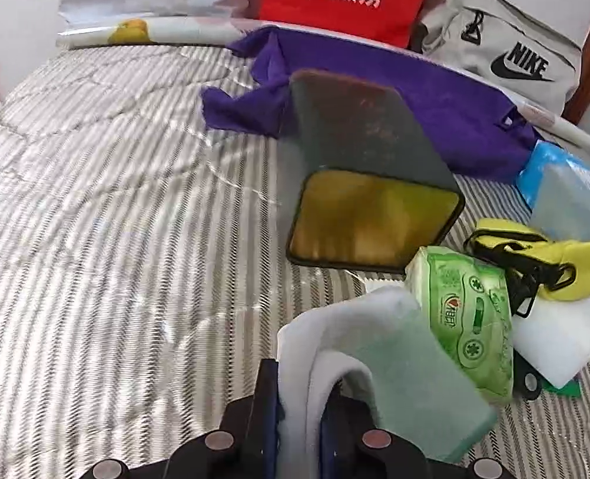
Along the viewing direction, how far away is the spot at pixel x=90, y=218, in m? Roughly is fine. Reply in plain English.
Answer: The spot at pixel x=90, y=218 appears at a camera distance of 0.18 meters.
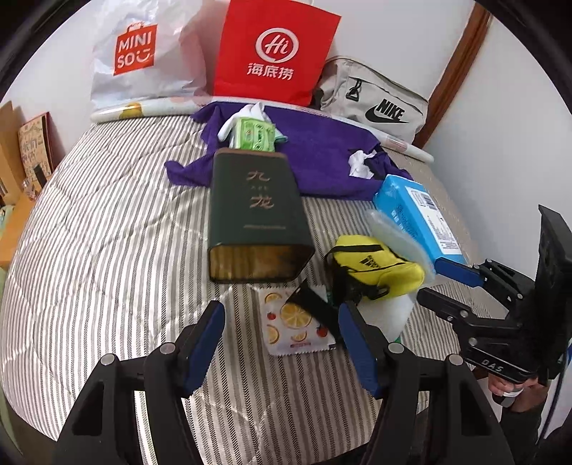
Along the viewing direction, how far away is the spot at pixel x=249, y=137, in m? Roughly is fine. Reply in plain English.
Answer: The spot at pixel x=249, y=137 appears at a camera distance of 0.25 meters.
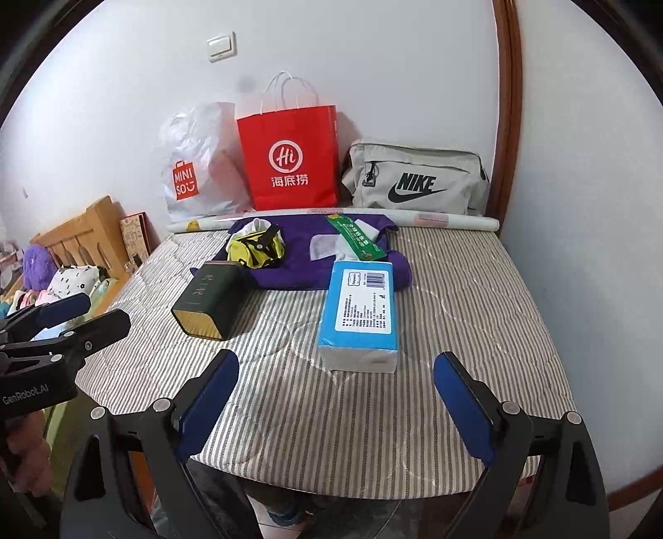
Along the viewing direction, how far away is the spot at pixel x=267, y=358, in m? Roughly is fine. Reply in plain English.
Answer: The spot at pixel x=267, y=358 appears at a camera distance of 0.33 meters.
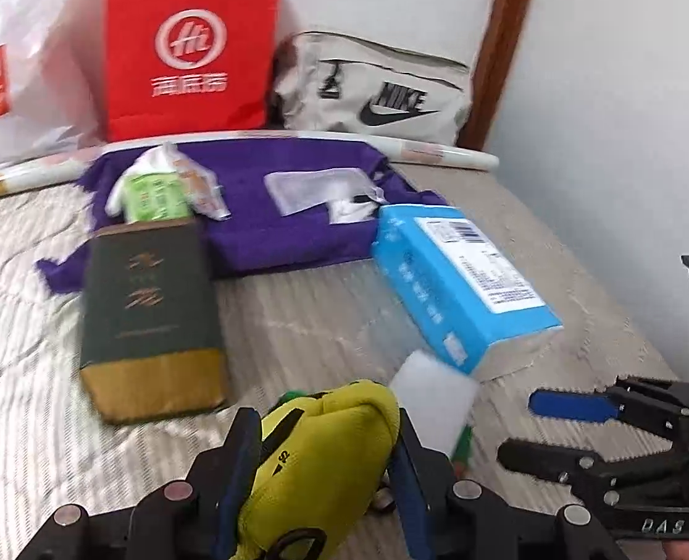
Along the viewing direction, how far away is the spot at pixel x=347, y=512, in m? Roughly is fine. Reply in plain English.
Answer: The spot at pixel x=347, y=512 appears at a camera distance of 0.09 meters.
